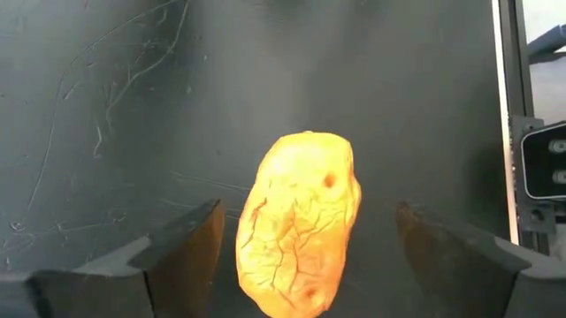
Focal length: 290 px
### Q: distance between the orange-yellow wrinkled toy fruit located at (x=301, y=233) and the spot at (x=448, y=96)? (in cm)
Approx. 15.5 centimeters.

### Distance from camera: which is greater, the spot at (x=448, y=96) or the spot at (x=316, y=138)?
The spot at (x=448, y=96).

### I need to know which is nearer the camera, the spot at (x=284, y=18) or the orange-yellow wrinkled toy fruit located at (x=301, y=233).
The orange-yellow wrinkled toy fruit located at (x=301, y=233).

### Out of the spot at (x=280, y=161) and the spot at (x=199, y=110), which is closer in?
The spot at (x=280, y=161).

